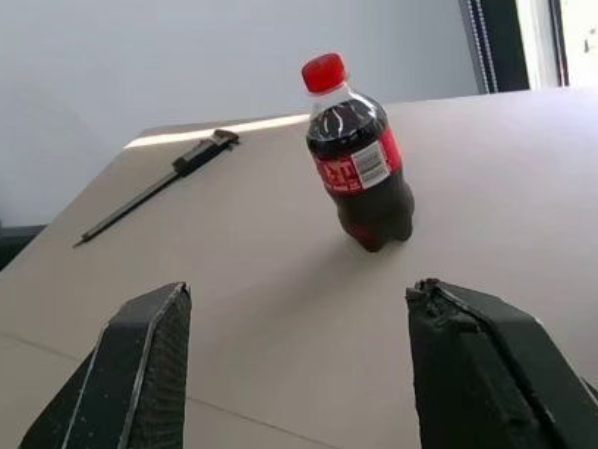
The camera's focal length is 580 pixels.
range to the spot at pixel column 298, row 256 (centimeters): 46.8
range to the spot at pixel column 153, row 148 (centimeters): 77.9
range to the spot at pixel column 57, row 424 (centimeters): 6.1
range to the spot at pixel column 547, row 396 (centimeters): 6.4
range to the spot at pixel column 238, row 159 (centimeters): 66.7
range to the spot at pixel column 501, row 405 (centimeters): 6.4
